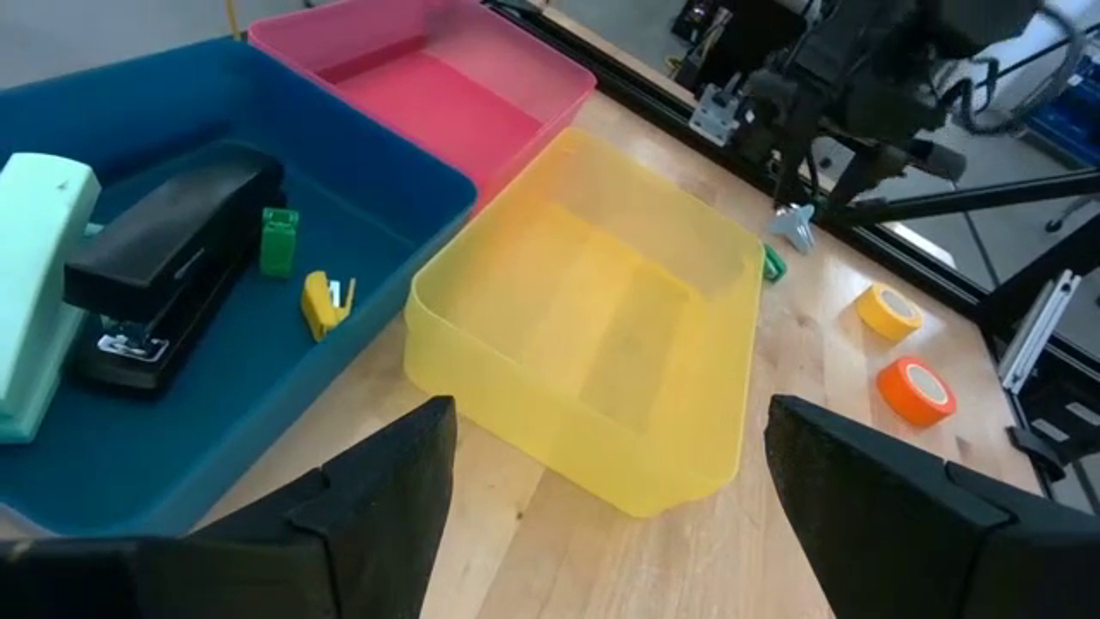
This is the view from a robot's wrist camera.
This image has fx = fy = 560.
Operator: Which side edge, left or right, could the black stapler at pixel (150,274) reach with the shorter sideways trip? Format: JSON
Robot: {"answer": "left"}
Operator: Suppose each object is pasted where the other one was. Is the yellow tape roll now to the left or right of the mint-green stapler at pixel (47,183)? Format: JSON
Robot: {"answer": "left"}
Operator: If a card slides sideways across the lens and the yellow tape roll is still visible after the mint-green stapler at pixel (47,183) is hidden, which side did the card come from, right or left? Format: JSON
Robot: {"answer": "left"}
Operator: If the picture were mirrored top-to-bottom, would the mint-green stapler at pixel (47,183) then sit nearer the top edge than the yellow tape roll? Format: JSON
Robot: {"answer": "no"}
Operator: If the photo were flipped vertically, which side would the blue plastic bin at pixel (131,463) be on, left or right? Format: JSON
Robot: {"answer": "left"}
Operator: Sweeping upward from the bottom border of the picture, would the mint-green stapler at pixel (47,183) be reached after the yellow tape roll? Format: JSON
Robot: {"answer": "yes"}
